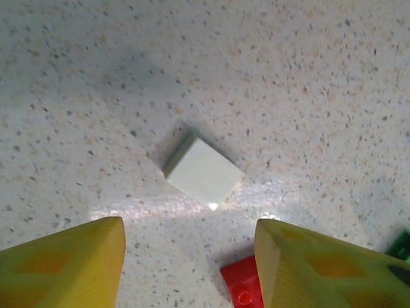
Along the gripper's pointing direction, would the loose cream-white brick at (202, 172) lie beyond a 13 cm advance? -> Nope.
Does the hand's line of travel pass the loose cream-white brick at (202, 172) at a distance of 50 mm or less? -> Yep.
